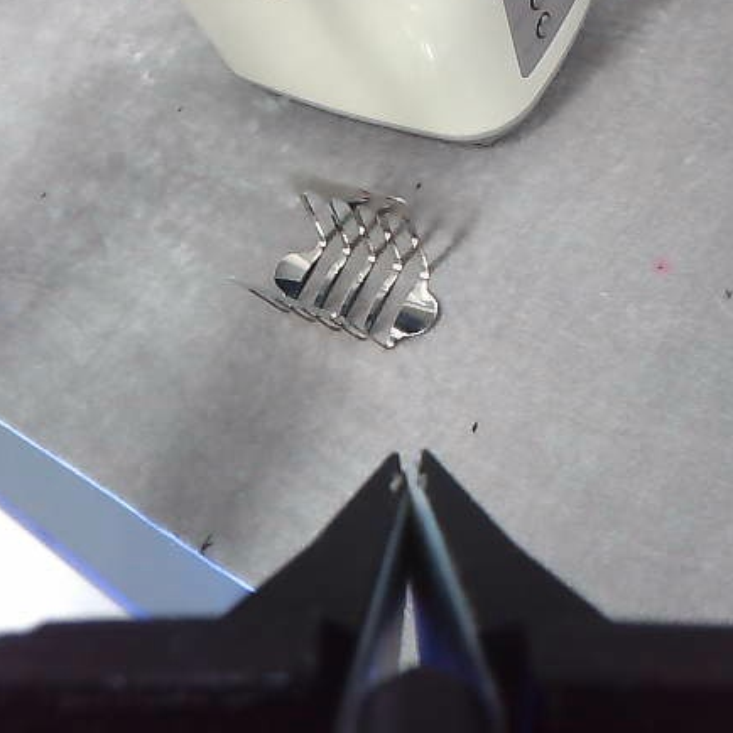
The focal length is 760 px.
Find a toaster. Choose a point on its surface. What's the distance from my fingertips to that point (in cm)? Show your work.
Where the fingertips would meet: pixel (416, 507), depth ≈ 12.3 cm
Toaster: pixel (421, 27), depth ≈ 38.3 cm
Forward = object depth - fingertip depth = 38.3 - 12.3 = 26.0 cm
Right of the fingertips ≈ 0.5 cm
Down from the fingertips ≈ -17.9 cm
Straight-line distance = √(forward² + right² + down²) = √(26.0² + 0.5² + (-17.9)²) = 31.6 cm
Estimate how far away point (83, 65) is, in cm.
62.9
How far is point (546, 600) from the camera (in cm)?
8.3
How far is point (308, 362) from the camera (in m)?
0.451
